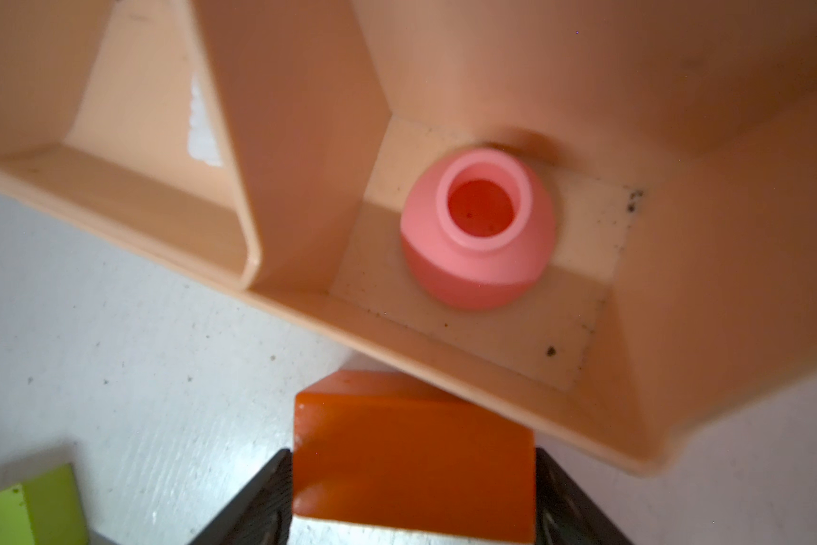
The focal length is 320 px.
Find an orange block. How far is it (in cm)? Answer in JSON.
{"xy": [413, 474], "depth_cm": 7.5}
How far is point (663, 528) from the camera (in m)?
0.10
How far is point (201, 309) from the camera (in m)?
0.12
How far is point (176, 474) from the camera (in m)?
0.12
